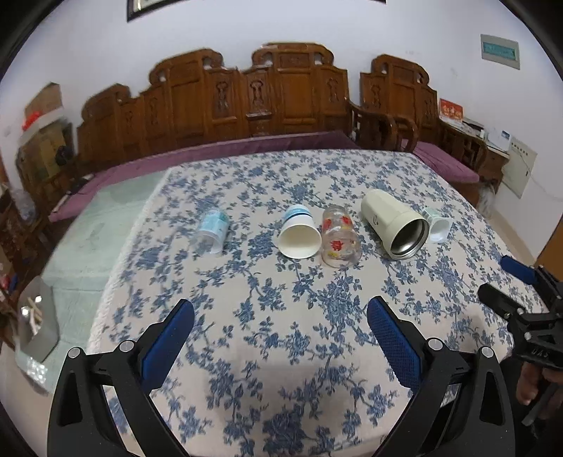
Q: Which item is bigger in physical size, the cream steel tumbler or the blue label?
A: the cream steel tumbler
Q: Where the blue label is the reference, is the white paper cup at (299, 234) right or left of it in the photo?
A: right
Q: To put the blue label where the small white plastic cup at (438, 225) is, should it go right or left in the photo?
A: right
Q: Taking the cream steel tumbler as the fixed target, in which direction, right or left, must the blue label travel within the frame?
A: right
Q: The gripper's maximum opening is 2 inches. Is the white paper cup at (299, 234) narrow enough to go between the fingers? Write 1 for yes and 0 for no.
A: 0
